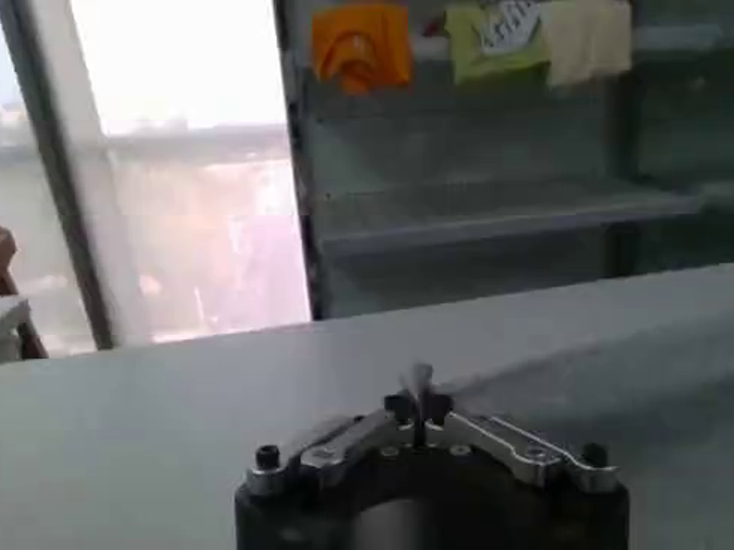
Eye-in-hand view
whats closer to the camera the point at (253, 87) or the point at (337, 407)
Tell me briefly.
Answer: Going with the point at (337, 407).
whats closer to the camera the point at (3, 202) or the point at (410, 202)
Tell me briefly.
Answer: Going with the point at (410, 202).
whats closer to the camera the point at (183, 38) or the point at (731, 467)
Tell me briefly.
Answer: Going with the point at (731, 467).
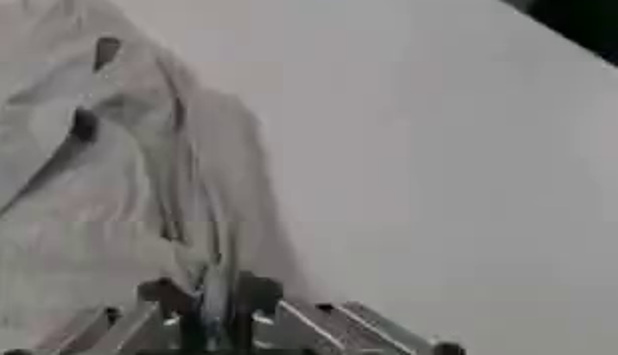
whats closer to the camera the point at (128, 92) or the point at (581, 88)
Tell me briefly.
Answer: Going with the point at (128, 92).
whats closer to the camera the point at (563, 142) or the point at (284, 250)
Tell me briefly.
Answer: Going with the point at (284, 250).
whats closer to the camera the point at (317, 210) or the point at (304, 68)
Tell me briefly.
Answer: Going with the point at (317, 210).
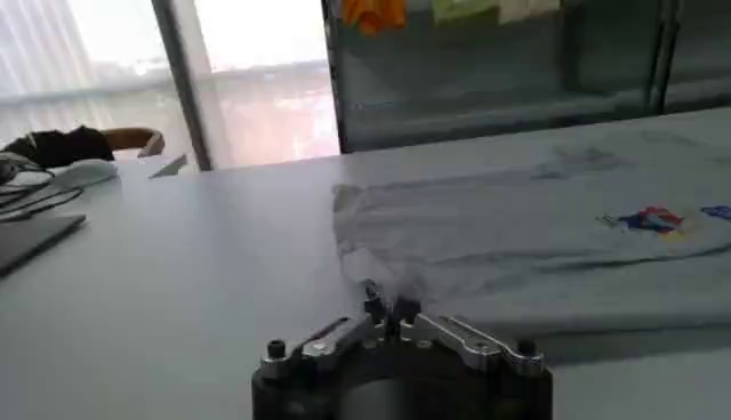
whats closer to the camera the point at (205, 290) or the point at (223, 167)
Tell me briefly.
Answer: Going with the point at (205, 290).
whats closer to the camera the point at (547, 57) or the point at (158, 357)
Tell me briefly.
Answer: Going with the point at (158, 357).
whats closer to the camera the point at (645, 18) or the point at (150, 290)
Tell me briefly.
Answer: Going with the point at (150, 290).
